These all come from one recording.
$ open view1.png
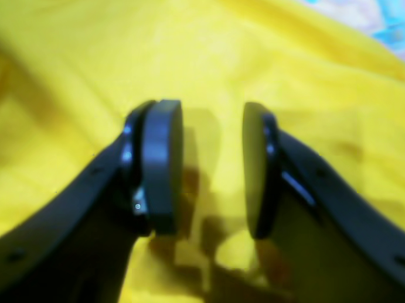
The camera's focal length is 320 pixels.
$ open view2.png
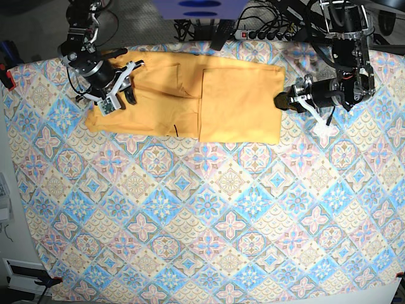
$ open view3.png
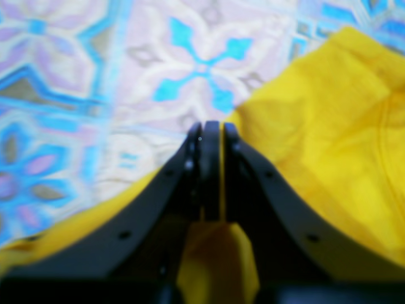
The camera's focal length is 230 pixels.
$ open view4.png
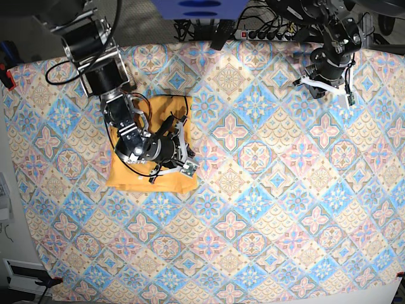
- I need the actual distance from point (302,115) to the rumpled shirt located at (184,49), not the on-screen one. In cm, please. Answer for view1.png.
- Estimated: 6.1 centimeters.
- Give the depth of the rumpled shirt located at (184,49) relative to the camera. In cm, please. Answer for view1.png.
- Looks like 14.5 centimeters.
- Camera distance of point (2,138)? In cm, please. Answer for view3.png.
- About 12.7 centimeters.
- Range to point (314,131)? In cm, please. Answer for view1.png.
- Somewhere near 13.9 centimeters.
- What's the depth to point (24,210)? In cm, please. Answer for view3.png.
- The camera is 13.0 centimeters from point (24,210).
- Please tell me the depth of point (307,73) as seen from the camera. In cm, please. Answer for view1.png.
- Roughly 14.4 centimeters from the viewpoint.
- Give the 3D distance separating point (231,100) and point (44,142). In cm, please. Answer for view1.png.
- Approximately 8.8 centimeters.
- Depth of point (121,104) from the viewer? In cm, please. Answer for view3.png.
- Close to 12.8 centimeters.
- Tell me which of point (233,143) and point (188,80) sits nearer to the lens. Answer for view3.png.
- That's point (233,143).
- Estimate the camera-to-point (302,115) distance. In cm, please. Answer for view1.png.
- Roughly 14.1 centimeters.
